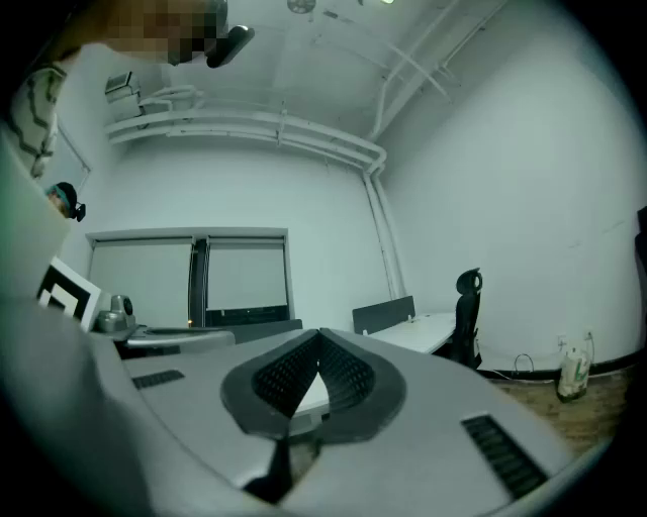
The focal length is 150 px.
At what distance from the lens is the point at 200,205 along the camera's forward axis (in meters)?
1.088

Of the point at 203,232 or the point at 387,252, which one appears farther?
the point at 387,252

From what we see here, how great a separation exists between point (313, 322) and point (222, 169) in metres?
1.697

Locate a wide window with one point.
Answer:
(218, 279)

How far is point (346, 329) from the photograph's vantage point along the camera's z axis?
126.8 cm

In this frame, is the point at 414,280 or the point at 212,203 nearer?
the point at 212,203

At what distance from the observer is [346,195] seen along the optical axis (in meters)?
1.777

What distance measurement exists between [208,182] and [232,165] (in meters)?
0.316

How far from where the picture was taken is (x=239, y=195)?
125.6cm

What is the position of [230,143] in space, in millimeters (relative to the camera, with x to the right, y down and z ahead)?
(-1054, -1310, 1391)

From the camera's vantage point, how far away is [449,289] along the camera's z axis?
1277 mm

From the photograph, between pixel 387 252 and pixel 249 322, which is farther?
pixel 387 252

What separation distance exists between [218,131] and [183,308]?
169.4cm

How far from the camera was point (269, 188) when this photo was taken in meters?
1.399

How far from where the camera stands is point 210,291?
109.6 cm

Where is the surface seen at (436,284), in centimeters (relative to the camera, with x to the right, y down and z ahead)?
(122.5, 30.1, 140.2)

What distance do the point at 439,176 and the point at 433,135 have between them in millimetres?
558

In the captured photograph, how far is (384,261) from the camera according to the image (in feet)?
5.510
